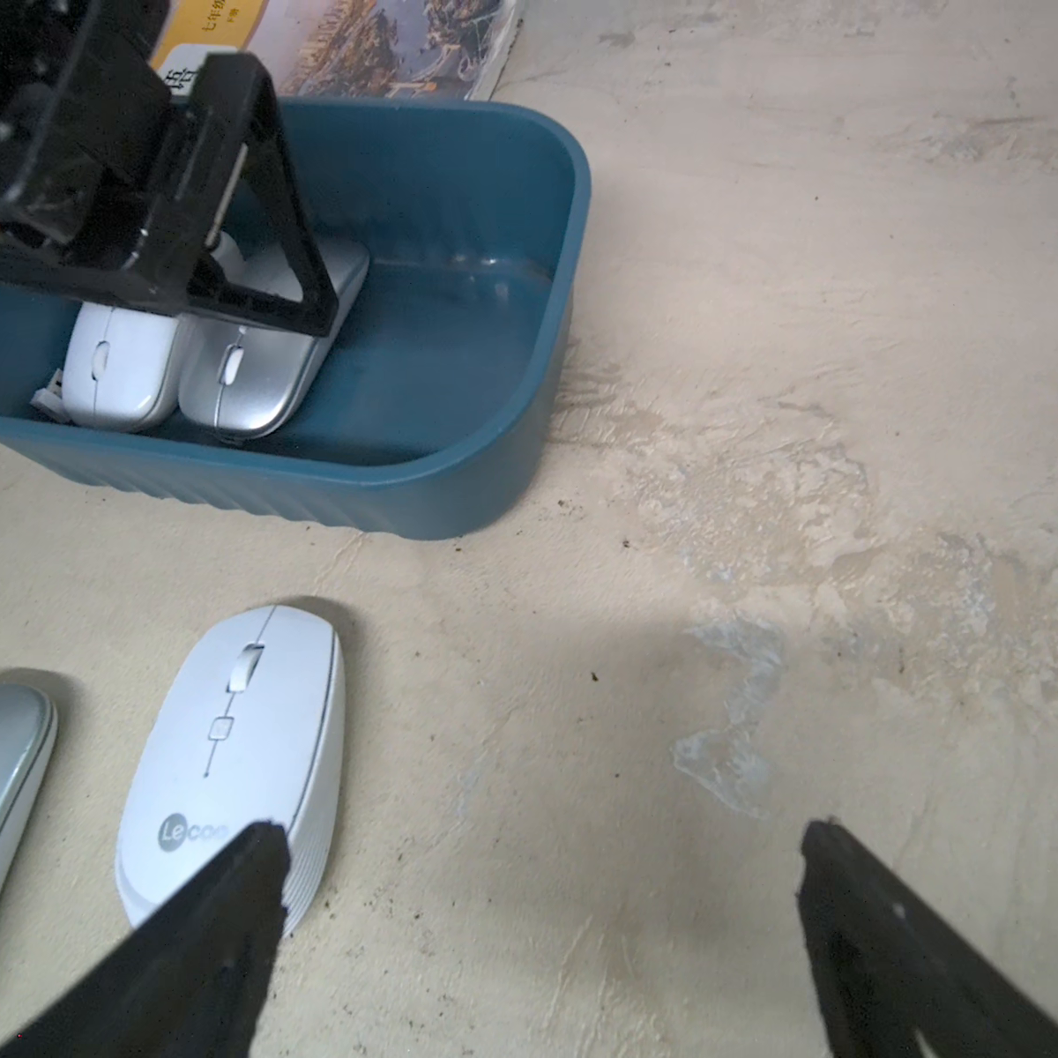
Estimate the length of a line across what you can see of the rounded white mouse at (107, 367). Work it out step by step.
Real size ≈ 5.0 cm
Edge pixels: (65, 362), (180, 376)
Size in the image = √((180 − 65)² + (376 − 362)²) = 116 px
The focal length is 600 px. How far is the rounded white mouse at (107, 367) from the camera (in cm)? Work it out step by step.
Depth = focal length × real size ÷ size in the image = 600 × 5.0 ÷ 116 = 25.9 cm
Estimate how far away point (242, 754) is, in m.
0.177
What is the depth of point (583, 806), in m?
0.187
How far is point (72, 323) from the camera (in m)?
0.278
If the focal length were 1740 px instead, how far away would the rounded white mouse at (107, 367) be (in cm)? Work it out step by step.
Depth = focal length × real size ÷ size in the image = 1740 × 5.0 ÷ 116 = 75.0 cm
